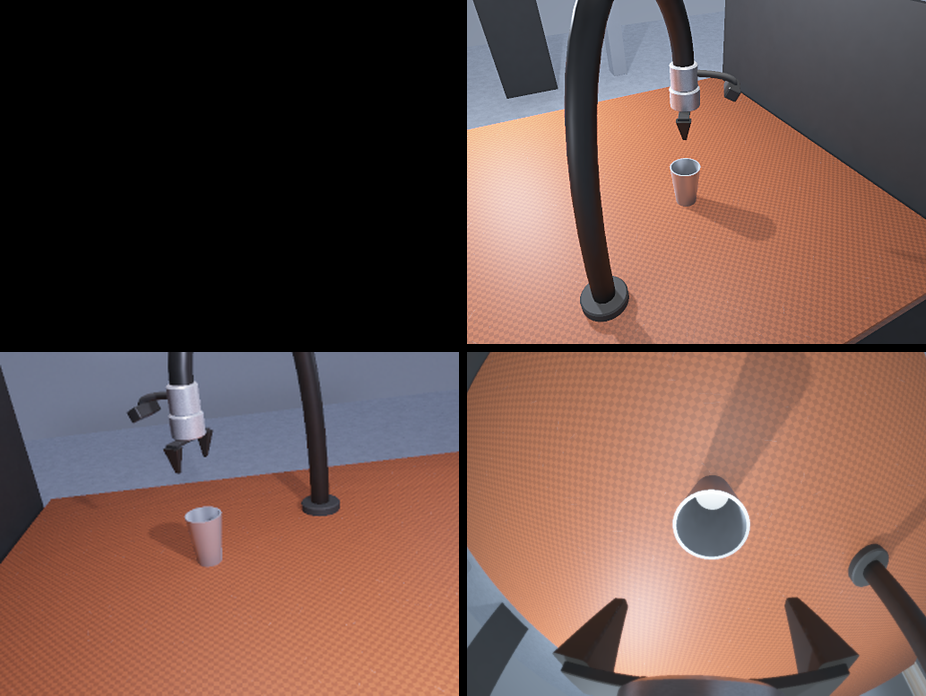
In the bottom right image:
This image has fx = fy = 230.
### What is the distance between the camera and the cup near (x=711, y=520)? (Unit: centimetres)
28.6 centimetres

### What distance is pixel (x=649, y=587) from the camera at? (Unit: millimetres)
389 millimetres

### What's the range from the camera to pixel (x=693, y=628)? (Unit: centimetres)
43.1 centimetres

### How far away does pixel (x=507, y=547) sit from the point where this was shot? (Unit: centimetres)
38.7 centimetres

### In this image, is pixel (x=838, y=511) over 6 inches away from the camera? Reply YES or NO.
YES

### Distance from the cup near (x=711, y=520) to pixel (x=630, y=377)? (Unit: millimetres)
220 millimetres

